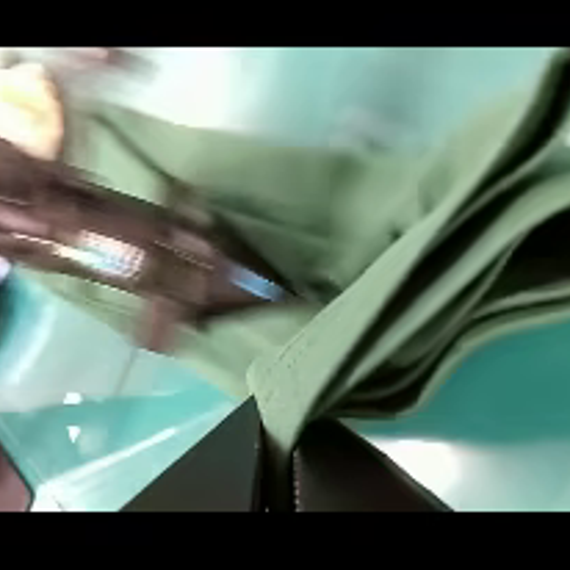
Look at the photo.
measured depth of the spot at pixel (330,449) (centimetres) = 12.7
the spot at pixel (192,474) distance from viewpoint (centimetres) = 11.4
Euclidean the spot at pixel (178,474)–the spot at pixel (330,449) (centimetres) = 3.1
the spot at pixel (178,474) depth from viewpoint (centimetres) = 11.5
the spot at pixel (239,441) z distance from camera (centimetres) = 13.1
